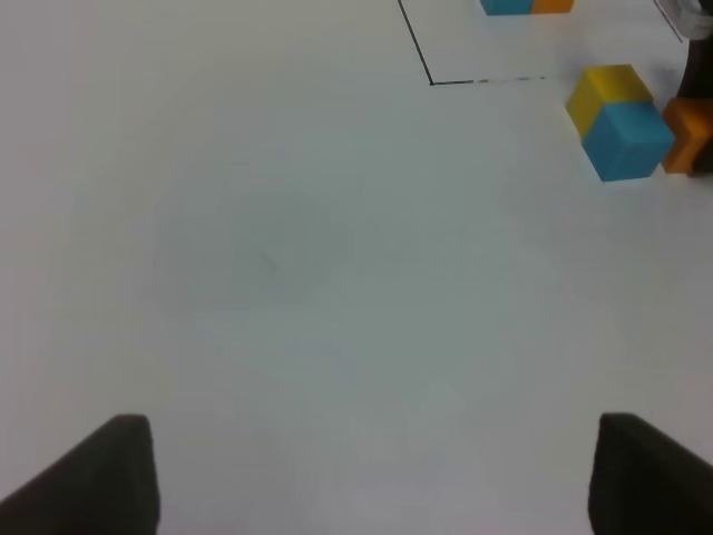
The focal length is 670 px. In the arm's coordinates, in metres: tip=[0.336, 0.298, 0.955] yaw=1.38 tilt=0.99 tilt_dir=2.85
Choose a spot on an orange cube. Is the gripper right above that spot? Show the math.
Orange cube: pixel (686, 116)
Going straight down, the gripper lands: below the image
Offset right in the image ≈ 0.253 m
Offset up in the image ≈ 0.307 m
Image right, in the arm's axes = (cos(yaw), sin(yaw)) = (cos(1.38), sin(1.38)) = (0.190, 0.982)
Image up, in the arm's axes = (-sin(yaw), cos(yaw)) = (-0.982, 0.190)
Move = offset right * image right + offset up * image up = 0.253 * (0.190, 0.982) + 0.307 * (-0.982, 0.190) = (-0.253, 0.307) m
Target = tip + move = (0.336, 0.298) + (-0.253, 0.307) = (0.083, 0.605) m
Length of the move = sqrt((-0.253)^2 + 0.307^2) = 0.398 m
Lined up (within 0.02 m)? 0.398 >= 0.02, so no
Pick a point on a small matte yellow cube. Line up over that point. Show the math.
Small matte yellow cube: pixel (605, 84)
Going straight down, the gripper lands: below the image
Offset right in the image ≈ 0.203 m
Offset up in the image ≈ 0.338 m
Image right, in the arm's axes = (cos(yaw), sin(yaw)) = (cos(1.38), sin(1.38)) = (0.190, 0.982)
Image up, in the arm's axes = (-sin(yaw), cos(yaw)) = (-0.982, 0.190)
Move = offset right * image right + offset up * image up = 0.203 * (0.190, 0.982) + 0.338 * (-0.982, 0.190) = (-0.293, 0.264) m
Target = tip + move = (0.336, 0.298) + (-0.293, 0.264) = (0.043, 0.562) m
Length of the move = sqrt((-0.293)^2 + 0.264^2) = 0.394 m
Lined up before the move (within 0.02 m)? 0.394 >= 0.02, so no
